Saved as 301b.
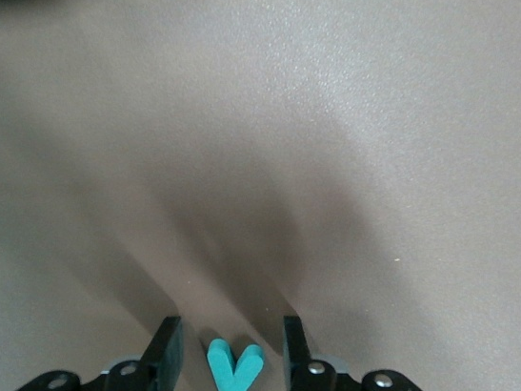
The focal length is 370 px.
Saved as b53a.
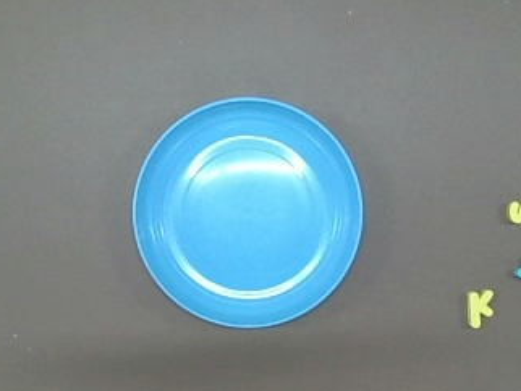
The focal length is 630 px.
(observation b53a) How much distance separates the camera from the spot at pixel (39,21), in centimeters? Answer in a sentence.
That's 56.6 cm.
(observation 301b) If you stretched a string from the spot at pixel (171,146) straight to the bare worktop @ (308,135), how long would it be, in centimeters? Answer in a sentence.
I get 5.3 cm.
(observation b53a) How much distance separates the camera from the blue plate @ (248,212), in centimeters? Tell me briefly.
Close to 55.9 cm.
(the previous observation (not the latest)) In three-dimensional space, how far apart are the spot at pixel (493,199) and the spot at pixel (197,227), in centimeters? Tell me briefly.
roughly 11.5 cm
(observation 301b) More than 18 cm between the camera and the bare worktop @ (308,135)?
No
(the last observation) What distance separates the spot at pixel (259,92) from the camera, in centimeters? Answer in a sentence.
Its depth is about 56.9 cm.
